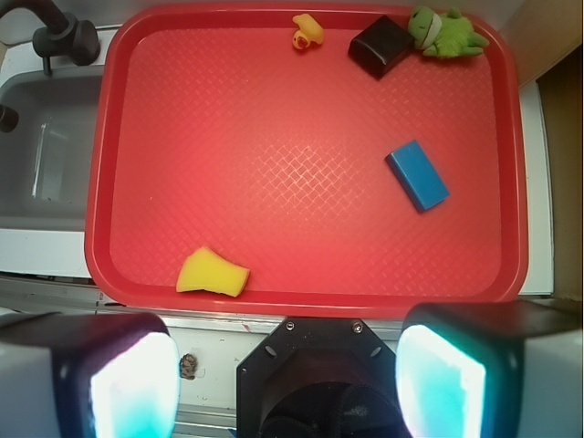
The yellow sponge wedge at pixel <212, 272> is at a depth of 26.5 cm.
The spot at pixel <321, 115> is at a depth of 29.6 cm.
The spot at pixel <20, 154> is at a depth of 31.7 cm.
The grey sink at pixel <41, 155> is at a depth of 31.5 cm.
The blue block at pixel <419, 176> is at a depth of 27.3 cm.
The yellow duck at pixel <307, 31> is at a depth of 28.4 cm.
